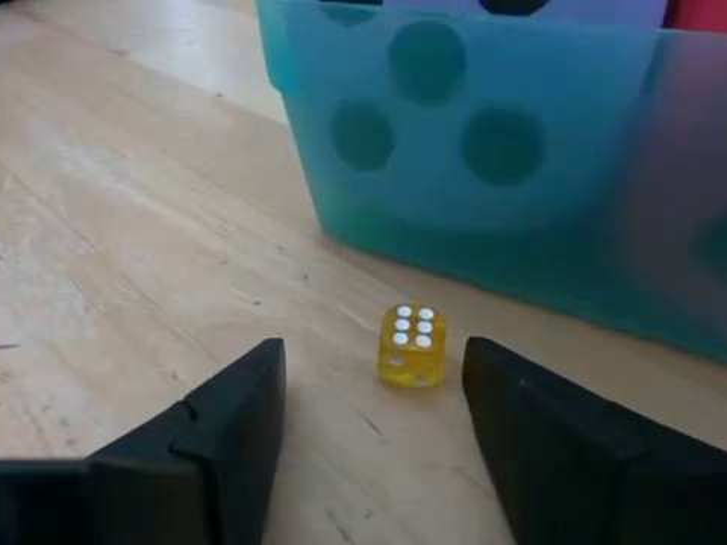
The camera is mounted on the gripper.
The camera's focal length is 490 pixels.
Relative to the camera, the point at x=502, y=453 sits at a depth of 9 cm.
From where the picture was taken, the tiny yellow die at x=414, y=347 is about 10 cm away.
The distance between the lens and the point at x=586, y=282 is 11 cm.
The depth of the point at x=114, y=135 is 18 cm.
